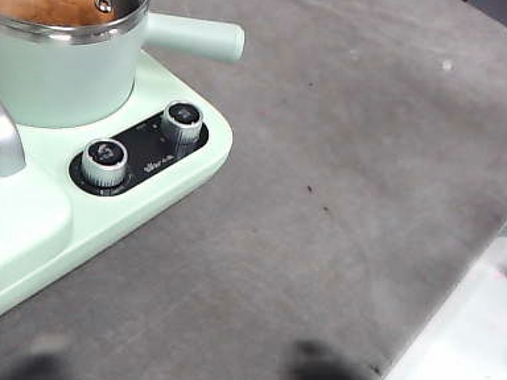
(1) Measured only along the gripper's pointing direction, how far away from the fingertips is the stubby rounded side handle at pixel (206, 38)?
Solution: 40.5 cm
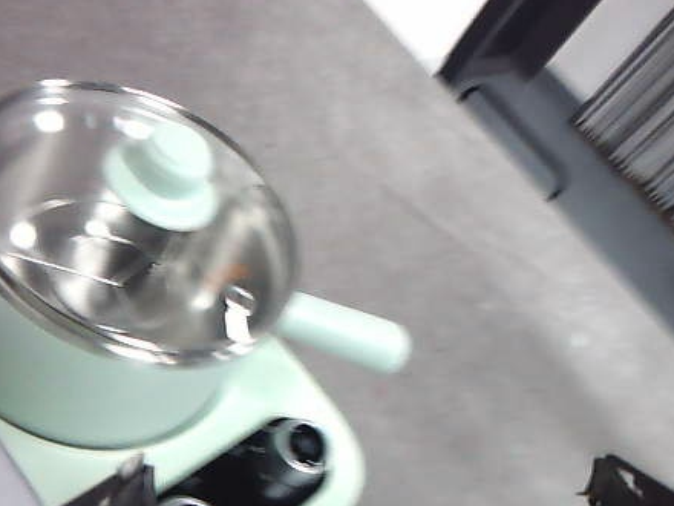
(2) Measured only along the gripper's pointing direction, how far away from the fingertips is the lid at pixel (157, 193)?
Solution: 19.4 cm
